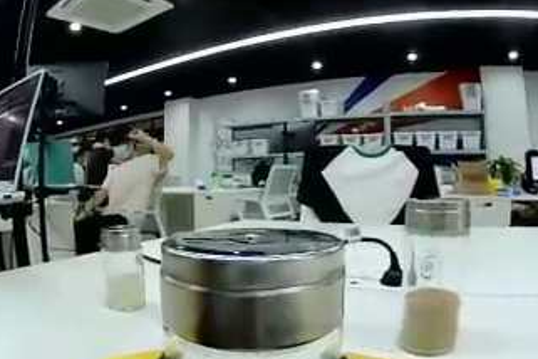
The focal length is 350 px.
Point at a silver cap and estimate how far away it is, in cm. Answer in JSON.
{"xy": [240, 289], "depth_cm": 7.8}
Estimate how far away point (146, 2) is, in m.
2.71
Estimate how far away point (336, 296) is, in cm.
8.8
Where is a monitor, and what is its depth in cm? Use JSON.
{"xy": [5, 123], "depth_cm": 60.2}
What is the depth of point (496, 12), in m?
2.54
